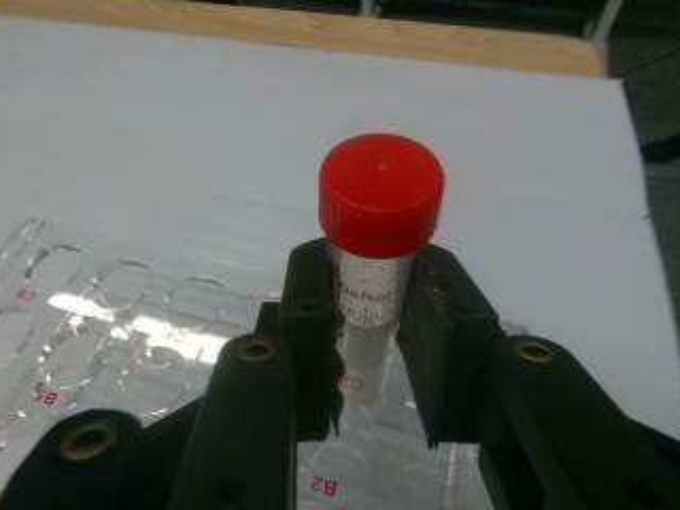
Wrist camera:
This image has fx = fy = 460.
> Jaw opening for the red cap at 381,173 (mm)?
The red cap at 381,173: about 17 mm.
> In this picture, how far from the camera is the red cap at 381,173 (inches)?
It's about 2.6 in away.
